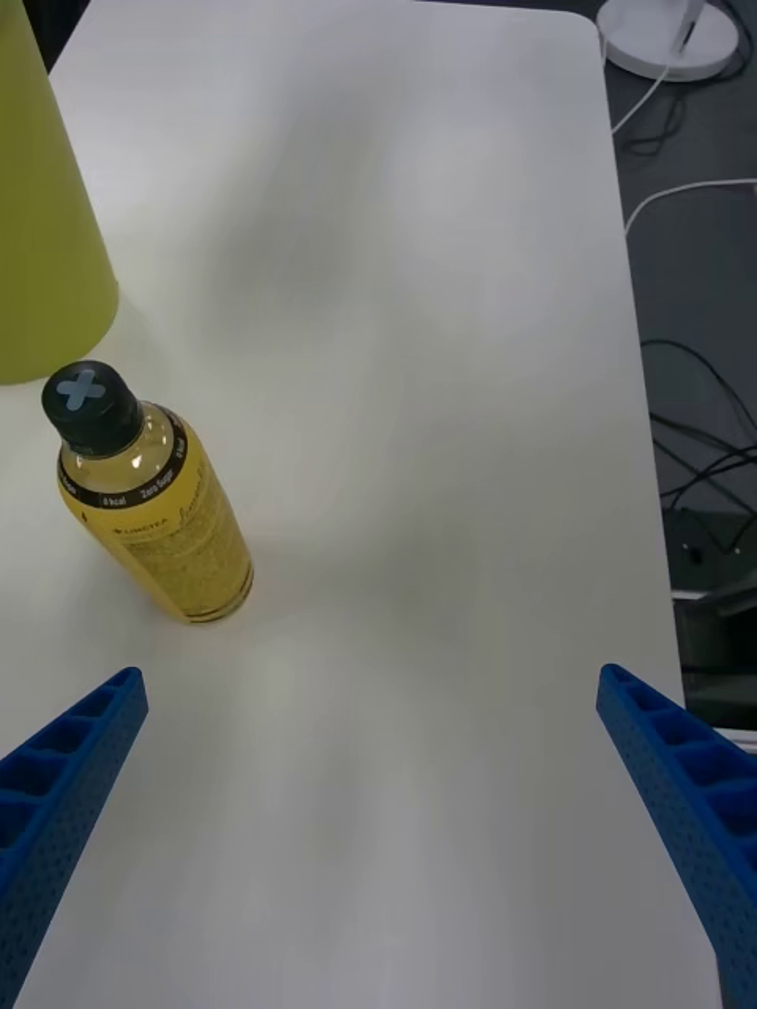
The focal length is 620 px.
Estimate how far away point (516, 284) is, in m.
0.54
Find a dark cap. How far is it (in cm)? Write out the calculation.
Position in the image: (93, 407)
Opposite edges: (63, 368), (121, 449)
Apparent span = √((121 − 63)² + (449 − 368)²) = 100 px
Real span ≈ 3.6 cm
Depth = focal length × real span / apparent span = 620 × 3.6 / 100 = 22.3 cm
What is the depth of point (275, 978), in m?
0.31
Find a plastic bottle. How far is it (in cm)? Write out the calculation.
Position in the image: (149, 489)
Opposite edges: (96, 538), (197, 441)
Apparent span = √((197 − 96)² + (538 − 441)²) = 140 px
Real span ≈ 6.1 cm
Depth = focal length × real span / apparent span = 620 × 6.1 / 140 = 27.0 cm
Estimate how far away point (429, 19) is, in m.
0.74
